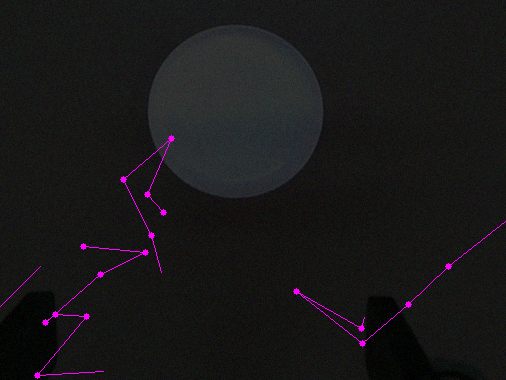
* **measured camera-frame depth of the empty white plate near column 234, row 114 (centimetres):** 56.7
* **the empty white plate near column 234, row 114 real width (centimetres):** 18.5
